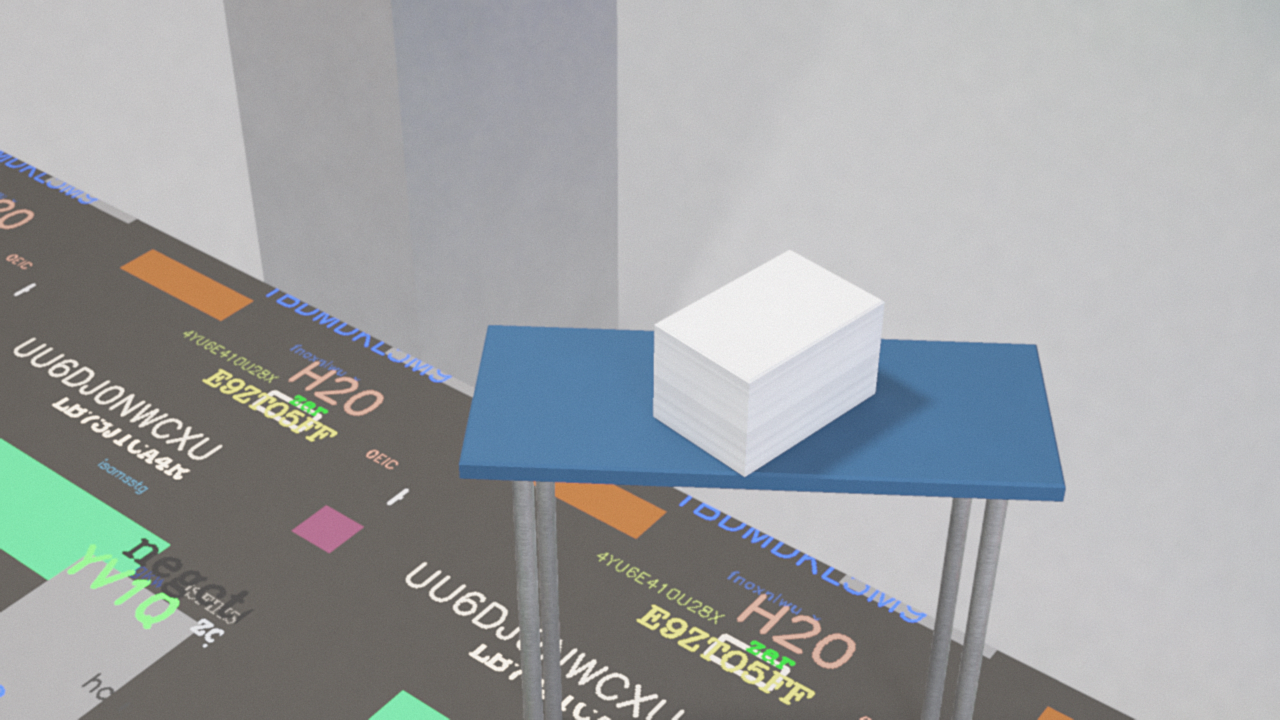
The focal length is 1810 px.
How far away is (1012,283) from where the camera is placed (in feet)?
7.328

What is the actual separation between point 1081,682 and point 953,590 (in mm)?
1041

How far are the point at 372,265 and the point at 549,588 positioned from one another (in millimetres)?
962

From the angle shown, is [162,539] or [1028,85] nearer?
[162,539]

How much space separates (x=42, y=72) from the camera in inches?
104.81

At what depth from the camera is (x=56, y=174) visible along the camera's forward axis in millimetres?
2431

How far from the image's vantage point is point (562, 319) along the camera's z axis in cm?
185.5

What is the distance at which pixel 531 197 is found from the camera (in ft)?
5.673

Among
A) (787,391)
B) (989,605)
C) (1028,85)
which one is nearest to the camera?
(787,391)

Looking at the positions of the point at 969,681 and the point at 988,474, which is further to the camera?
the point at 969,681

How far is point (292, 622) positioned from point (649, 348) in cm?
27.5

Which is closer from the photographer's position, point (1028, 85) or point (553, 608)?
point (553, 608)

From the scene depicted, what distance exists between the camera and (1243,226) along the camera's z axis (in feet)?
7.677

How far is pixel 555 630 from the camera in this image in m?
0.753

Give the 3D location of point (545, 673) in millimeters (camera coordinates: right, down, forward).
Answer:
(-40, 133, 769)

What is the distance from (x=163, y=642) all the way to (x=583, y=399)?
30.1cm

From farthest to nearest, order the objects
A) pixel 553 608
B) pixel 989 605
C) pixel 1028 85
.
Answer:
1. pixel 1028 85
2. pixel 553 608
3. pixel 989 605

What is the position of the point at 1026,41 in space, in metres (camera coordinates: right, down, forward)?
(0.589, -0.486, 2.755)

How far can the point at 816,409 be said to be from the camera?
616mm

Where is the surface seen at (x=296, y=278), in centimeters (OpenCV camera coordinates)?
(-33.2, -7.9, 174.9)

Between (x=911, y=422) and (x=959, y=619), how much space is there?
3.888 ft

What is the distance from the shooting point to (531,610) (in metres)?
0.656

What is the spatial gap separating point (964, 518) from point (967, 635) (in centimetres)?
6.3
